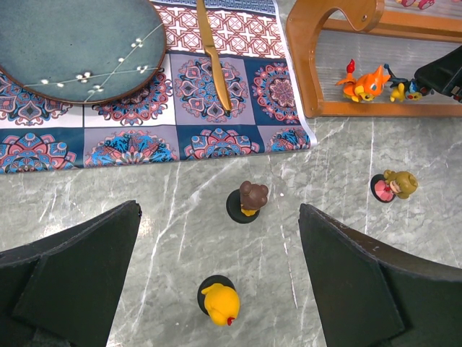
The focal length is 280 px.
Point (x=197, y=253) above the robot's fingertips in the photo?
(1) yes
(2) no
2
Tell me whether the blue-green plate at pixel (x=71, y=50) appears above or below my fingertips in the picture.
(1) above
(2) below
1
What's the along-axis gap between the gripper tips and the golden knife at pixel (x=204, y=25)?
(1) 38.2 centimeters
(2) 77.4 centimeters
1
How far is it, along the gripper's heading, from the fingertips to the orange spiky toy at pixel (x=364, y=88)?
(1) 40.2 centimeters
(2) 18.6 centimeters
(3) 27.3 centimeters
3
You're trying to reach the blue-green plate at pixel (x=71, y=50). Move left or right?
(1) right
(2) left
2
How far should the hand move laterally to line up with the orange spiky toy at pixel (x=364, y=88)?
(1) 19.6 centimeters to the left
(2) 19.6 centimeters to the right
2
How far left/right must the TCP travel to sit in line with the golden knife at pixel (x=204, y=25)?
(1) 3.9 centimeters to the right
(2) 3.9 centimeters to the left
2
